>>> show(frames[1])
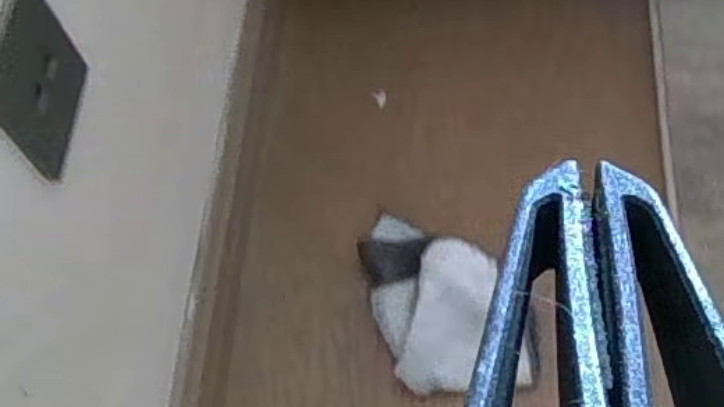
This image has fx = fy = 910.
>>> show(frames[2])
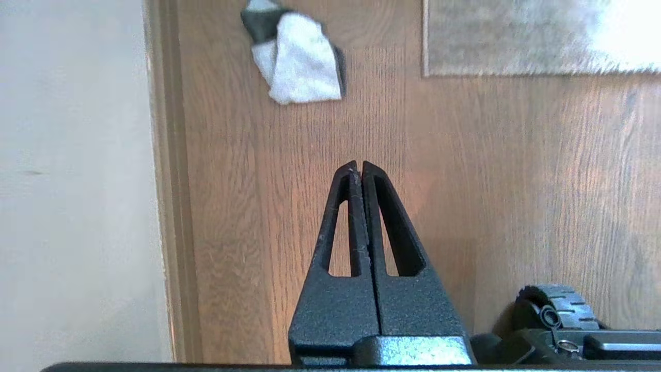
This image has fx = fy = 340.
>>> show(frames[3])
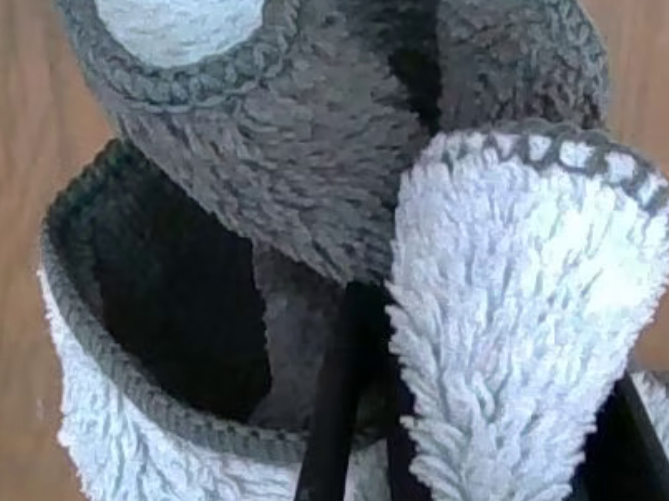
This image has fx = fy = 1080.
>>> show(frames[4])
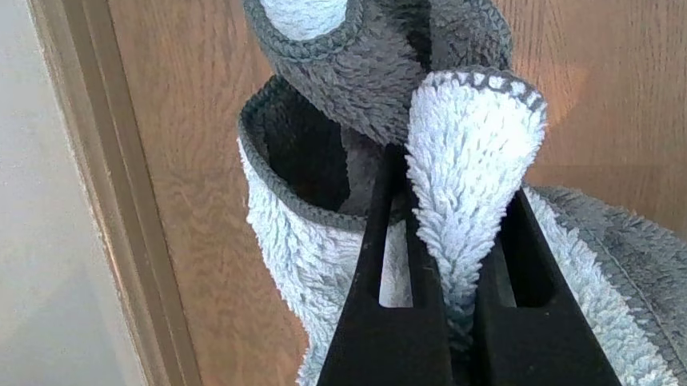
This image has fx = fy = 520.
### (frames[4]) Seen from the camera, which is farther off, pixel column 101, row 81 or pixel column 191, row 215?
Pixel column 191, row 215 is deeper.

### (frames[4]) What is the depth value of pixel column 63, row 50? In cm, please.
Around 40.7 cm.

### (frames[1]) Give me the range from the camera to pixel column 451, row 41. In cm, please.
Approximately 96.1 cm.

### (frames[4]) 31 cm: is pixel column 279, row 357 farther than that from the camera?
Yes.

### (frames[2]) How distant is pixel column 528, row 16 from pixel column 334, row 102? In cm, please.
Roughly 33.0 cm in a straight line.

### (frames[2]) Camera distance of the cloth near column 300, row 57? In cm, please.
I'd estimate 50.2 cm.

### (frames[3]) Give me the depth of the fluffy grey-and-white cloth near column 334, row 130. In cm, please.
I'd say 12.3 cm.

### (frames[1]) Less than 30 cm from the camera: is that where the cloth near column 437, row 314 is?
No.

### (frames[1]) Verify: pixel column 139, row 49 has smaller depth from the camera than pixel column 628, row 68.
Yes.

